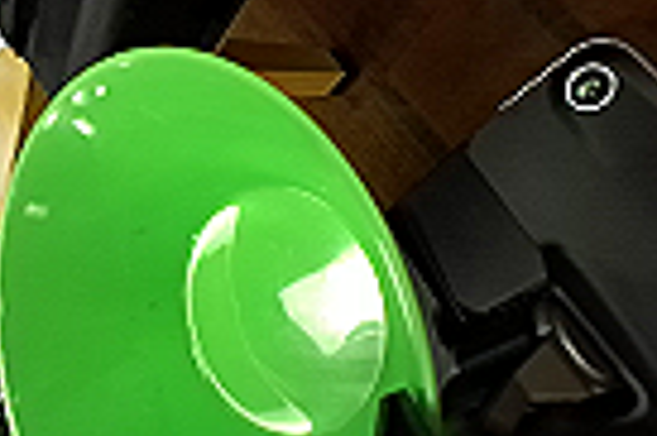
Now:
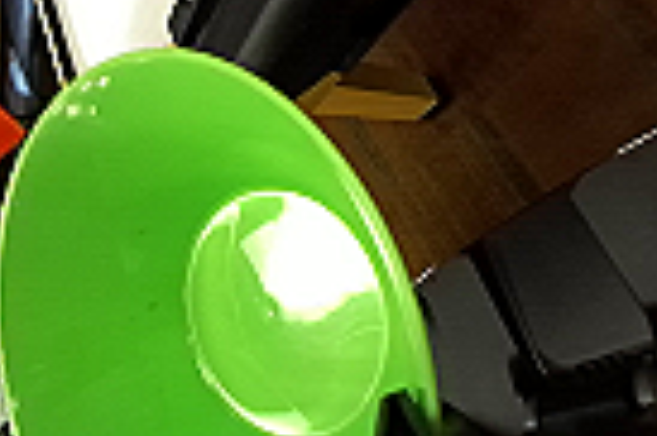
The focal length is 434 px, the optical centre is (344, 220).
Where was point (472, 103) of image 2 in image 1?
[377, 73]
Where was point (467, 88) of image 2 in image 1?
[371, 59]
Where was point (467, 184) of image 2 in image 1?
[383, 153]
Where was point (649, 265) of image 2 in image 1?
[538, 208]
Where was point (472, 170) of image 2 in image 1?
[385, 139]
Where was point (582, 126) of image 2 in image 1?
[478, 87]
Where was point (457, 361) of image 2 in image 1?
hidden
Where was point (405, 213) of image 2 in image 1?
hidden
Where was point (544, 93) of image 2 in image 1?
[441, 57]
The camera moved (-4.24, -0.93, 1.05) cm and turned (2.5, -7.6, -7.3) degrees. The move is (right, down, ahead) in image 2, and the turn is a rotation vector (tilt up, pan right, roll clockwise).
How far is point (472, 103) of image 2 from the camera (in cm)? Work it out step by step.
Same point in image 1: (377, 73)
Lens distortion: small
Without the rotation = (377, 73) rotated by (-2.5, 7.6, 7.3) degrees = (452, 100)
Shift in x = 452 − 472 = -20 px
Pixels from centre = 452 − 344 = 108 px
Depth = (focal length × move right − pixels from centre × move ahead) / shift = (434 × (-4.24) − 108 × 1.05) / (-20) = (-1840.16 − 113.4) / (-20) = -1953.56 / (-20) = 97.7 cm
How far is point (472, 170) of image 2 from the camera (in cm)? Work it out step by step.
Same point in image 1: (385, 139)
Lens distortion: small
Without the rotation = (385, 139) rotated by (-2.5, 7.6, 7.3) degrees = (453, 166)
Shift in x = 453 − 472 = -19 px
Pixels from centre = 453 − 344 = 109 px
Depth = (focal length × move right − pixels from centre × move ahead) / shift = (434 × (-4.24) − 109 × 1.05) / (-19) = (-1840.16 − 114.45) / (-19) = -1954.61 / (-19) = 102.9 cm
